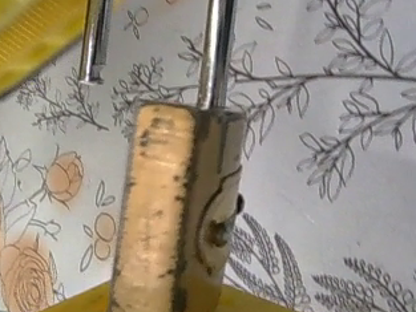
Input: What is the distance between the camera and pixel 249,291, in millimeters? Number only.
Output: 123
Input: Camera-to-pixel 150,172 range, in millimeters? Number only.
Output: 66
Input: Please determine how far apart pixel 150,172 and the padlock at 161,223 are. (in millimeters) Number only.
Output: 7
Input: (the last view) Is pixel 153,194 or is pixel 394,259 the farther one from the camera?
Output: pixel 394,259
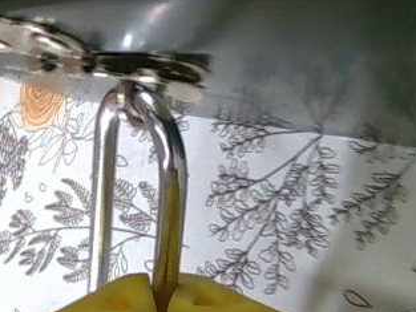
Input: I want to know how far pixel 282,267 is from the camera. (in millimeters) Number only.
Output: 125
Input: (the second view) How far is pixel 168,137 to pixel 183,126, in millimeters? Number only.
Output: 65
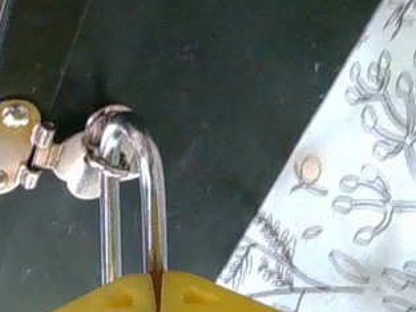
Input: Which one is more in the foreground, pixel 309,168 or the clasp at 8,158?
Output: clasp at 8,158
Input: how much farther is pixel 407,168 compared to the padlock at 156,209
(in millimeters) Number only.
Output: 22
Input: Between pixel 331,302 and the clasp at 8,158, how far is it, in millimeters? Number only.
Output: 83
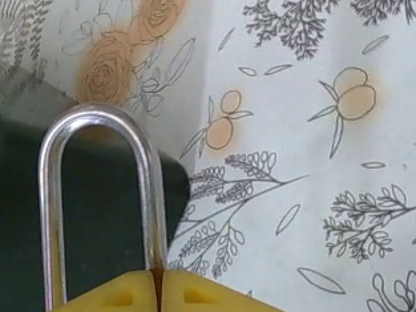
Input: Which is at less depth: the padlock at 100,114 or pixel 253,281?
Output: padlock at 100,114
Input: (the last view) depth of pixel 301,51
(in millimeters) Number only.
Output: 158
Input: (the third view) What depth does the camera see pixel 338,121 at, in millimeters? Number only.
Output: 134
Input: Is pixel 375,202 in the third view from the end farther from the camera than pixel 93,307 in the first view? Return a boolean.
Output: true
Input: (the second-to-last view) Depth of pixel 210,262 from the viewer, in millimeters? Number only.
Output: 160
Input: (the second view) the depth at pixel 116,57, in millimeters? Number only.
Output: 89
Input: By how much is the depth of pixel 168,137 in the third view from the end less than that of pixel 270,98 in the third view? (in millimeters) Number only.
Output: 39
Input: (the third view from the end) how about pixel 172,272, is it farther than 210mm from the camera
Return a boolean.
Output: false
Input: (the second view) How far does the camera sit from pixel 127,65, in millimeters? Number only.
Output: 88
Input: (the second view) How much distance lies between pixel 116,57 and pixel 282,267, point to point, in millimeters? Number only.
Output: 65
